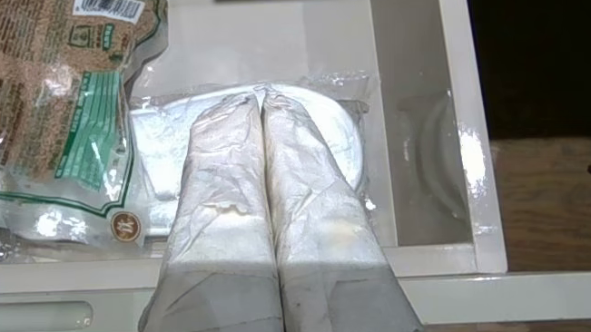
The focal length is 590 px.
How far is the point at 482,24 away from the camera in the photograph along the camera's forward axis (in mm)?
967

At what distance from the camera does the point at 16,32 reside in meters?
0.426

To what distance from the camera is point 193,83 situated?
487 millimetres

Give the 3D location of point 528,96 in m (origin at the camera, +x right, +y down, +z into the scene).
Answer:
(0.350, -0.107, 0.950)

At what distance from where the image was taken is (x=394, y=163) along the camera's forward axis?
1.551ft

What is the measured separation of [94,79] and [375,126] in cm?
22.7

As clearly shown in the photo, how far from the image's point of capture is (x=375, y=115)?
1.613 ft

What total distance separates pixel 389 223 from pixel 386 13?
0.534 ft

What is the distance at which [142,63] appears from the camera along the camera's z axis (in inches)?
18.56

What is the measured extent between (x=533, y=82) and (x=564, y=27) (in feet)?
0.344

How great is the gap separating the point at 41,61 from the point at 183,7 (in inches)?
5.31

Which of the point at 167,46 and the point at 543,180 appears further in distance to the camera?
the point at 543,180

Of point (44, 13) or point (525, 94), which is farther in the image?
point (525, 94)

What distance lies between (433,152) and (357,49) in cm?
15.4

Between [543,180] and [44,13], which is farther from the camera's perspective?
[543,180]

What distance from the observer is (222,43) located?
49.5 centimetres

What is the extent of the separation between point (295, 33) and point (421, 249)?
247 millimetres

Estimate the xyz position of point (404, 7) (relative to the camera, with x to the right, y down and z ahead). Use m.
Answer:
(0.073, -0.109, 0.415)

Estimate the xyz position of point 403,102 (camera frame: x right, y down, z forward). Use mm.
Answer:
(75, -45, 434)

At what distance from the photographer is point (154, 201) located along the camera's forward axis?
0.422 meters

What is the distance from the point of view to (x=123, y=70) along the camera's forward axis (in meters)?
0.430
